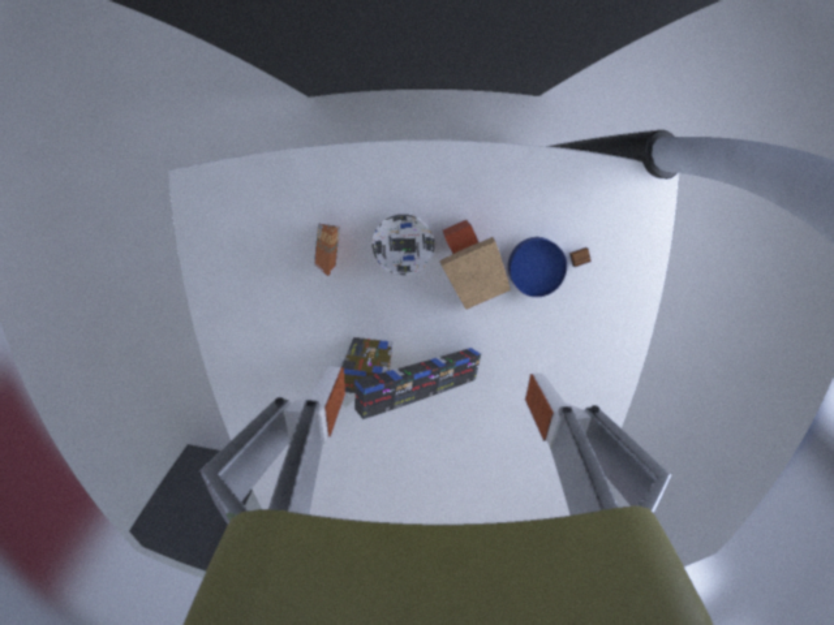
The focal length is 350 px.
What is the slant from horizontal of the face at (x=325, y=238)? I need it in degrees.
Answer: 50°
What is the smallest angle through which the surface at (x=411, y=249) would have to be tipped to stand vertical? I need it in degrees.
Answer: 89°
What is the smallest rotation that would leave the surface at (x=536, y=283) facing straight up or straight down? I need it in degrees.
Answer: 0°
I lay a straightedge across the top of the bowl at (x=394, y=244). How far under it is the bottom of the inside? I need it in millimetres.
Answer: 23mm
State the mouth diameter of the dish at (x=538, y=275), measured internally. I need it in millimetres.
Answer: 97mm
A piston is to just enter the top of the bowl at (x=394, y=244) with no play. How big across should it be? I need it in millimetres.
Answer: 91mm
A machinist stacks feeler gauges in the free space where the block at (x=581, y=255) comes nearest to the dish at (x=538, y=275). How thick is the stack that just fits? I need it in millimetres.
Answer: 14mm
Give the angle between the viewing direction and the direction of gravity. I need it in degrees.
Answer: 23°
